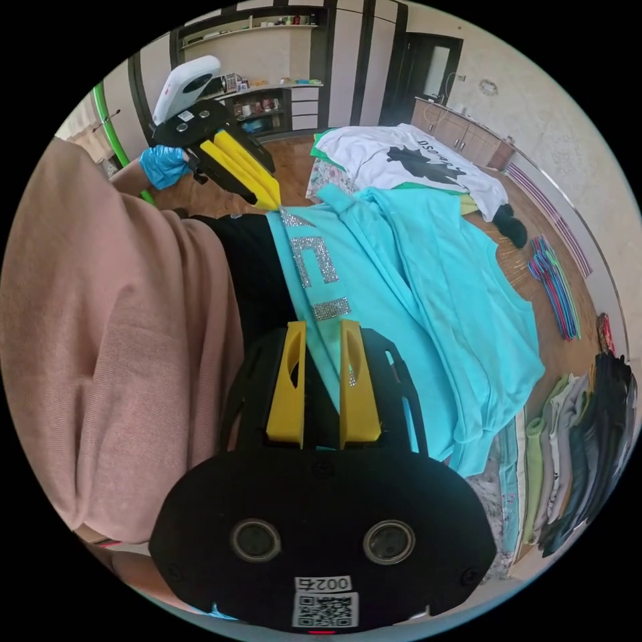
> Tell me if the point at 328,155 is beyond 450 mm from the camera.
Yes
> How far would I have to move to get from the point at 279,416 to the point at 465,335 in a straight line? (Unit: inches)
14.2 in
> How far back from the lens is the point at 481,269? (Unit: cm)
36.7 cm
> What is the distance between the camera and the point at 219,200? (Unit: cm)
136.2 cm
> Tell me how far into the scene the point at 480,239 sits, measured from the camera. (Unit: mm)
415 mm
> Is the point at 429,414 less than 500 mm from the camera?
Yes
